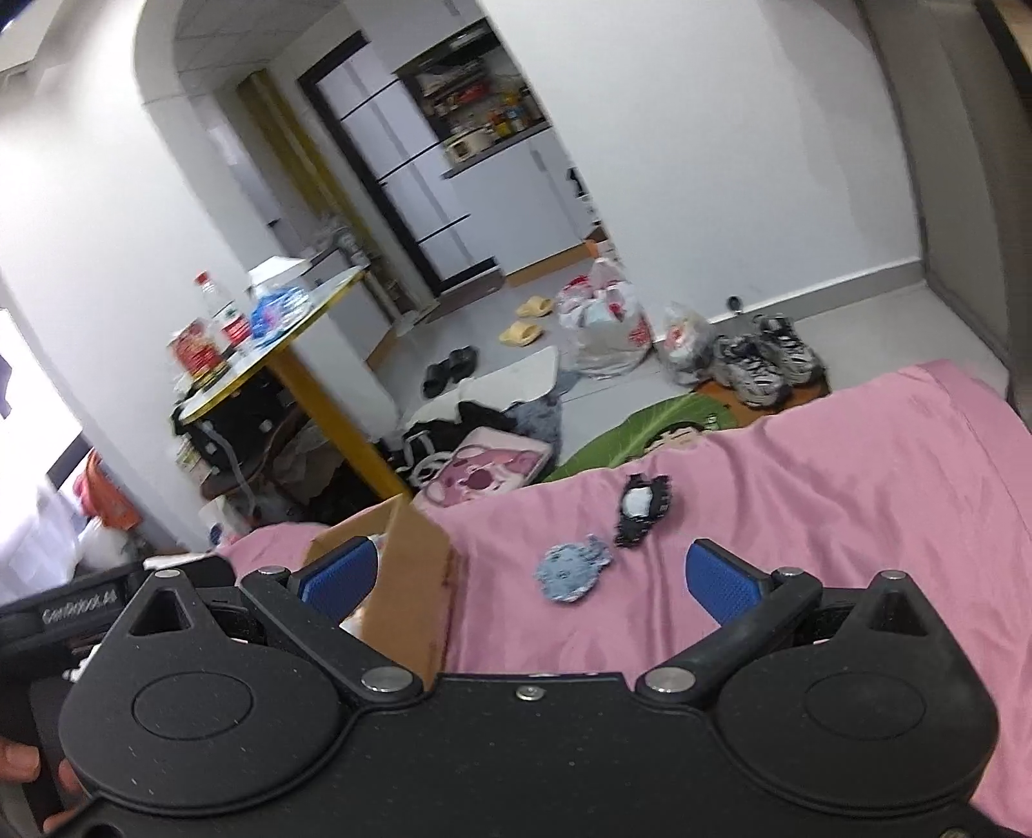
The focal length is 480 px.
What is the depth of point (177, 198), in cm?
121.0
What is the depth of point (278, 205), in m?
2.582
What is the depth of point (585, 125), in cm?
102.0
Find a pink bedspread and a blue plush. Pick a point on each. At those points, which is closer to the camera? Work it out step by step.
Pink bedspread: pixel (838, 490), depth ≈ 31.2 cm
Blue plush: pixel (573, 570), depth ≈ 39.4 cm
Comparison: 31.2 < 39.4
Closer to the camera: pink bedspread
